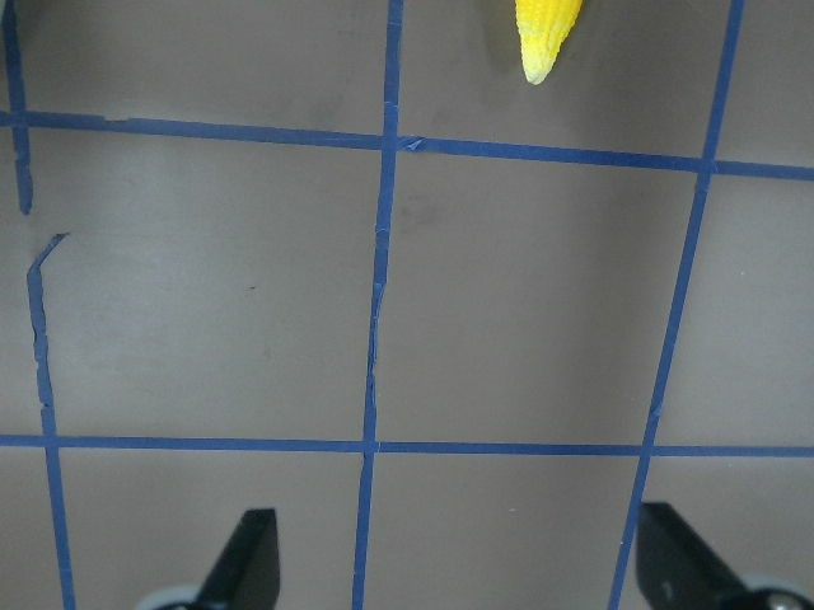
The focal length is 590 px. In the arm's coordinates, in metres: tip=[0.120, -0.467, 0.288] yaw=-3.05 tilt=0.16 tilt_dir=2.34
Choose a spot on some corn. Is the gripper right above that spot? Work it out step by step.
Corn: pixel (547, 22)
Spot straight below the gripper: (389, 297)
Offset right in the picture ≈ 0.100 m
Offset up in the picture ≈ 0.182 m
Picture right, in the arm's axes = (cos(yaw), sin(yaw)) = (cos(-3.05), sin(-3.05)) = (-0.996, -0.091)
Picture up, in the arm's axes = (-sin(yaw), cos(yaw)) = (0.091, -0.996)
Move = offset right * picture right + offset up * picture up = 0.100 * (-0.996, -0.091) + 0.182 * (0.091, -0.996) = (-0.083, -0.190) m
New position = tip + move = (0.120, -0.467) + (-0.083, -0.190) = (0.037, -0.657) m
Length of the move = sqrt((-0.083)^2 + (-0.190)^2) = 0.207 m
Lined up (within 0.02 m)? 0.207 >= 0.02, so no
